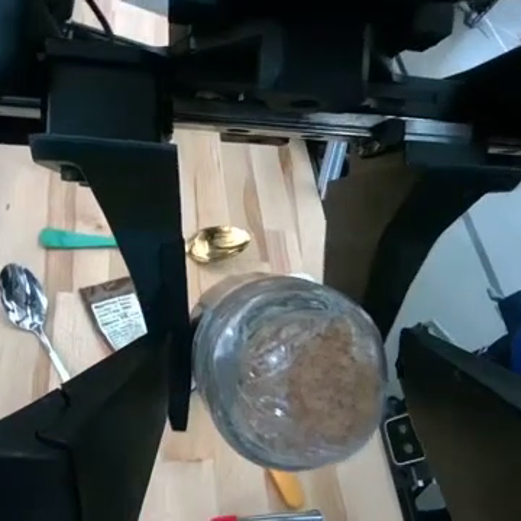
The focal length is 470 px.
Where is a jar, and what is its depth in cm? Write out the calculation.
Position in the image: (290, 371)
Opposite edges: (288, 275), (288, 471)
Size in the image = 471 − 275 = 196 px
Actual size ≈ 3.9 cm
Depth = focal length × actual size / size in the image = 470 × 3.9 / 196 = 9.4 cm
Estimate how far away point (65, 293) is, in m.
0.40
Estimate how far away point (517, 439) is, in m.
0.07
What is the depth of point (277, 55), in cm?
9.7
